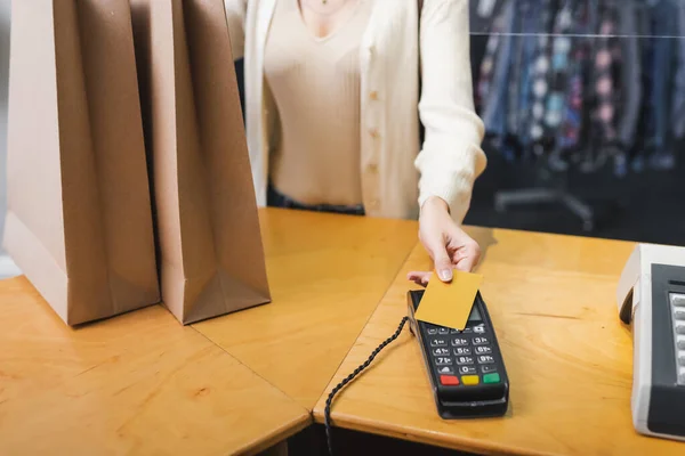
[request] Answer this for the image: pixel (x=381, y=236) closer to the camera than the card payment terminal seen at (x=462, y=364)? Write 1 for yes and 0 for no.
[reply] 0
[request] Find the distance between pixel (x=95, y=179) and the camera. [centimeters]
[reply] 112.1 cm.
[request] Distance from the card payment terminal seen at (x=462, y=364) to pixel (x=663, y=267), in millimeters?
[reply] 268 mm.
